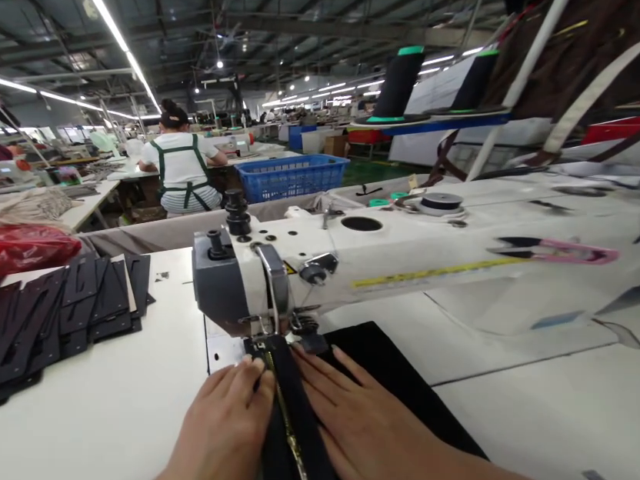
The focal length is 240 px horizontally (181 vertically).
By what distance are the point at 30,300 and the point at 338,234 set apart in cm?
53.1

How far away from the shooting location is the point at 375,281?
0.21 m

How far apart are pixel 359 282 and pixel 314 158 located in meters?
1.90

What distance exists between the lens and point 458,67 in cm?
61.9

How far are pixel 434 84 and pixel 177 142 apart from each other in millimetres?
1201

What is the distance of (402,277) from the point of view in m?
0.22

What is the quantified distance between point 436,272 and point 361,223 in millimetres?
75

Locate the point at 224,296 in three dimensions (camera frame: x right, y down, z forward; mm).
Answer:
(-67, 55, 166)

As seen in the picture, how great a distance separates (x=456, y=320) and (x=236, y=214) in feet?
1.20

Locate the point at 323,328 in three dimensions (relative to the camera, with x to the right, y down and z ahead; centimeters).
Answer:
(0.0, 15.6, 35.1)

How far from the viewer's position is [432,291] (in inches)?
17.42

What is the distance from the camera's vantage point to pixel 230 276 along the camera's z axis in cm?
15.9

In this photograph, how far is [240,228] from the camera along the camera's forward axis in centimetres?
18.1

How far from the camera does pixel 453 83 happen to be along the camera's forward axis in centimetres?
62.0

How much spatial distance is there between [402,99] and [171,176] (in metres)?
1.23

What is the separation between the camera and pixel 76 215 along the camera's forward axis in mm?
780

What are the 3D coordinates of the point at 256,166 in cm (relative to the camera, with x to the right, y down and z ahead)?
(-44.4, -71.1, 166.2)

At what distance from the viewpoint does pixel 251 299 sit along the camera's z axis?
177 mm
